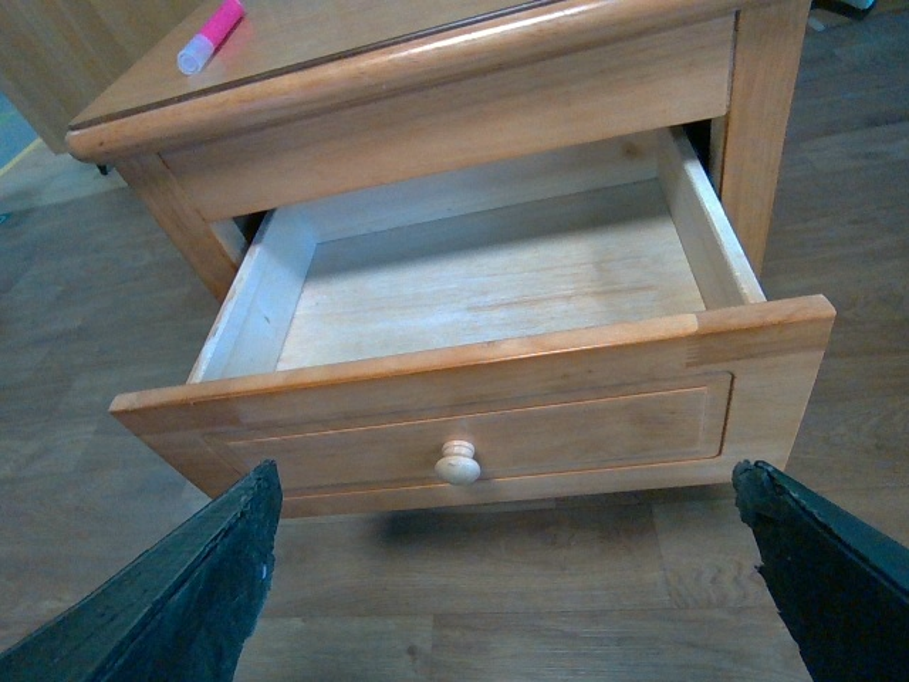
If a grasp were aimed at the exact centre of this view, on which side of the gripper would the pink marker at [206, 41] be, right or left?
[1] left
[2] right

[1]

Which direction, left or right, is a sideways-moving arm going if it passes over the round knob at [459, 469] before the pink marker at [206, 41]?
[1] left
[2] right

[1]

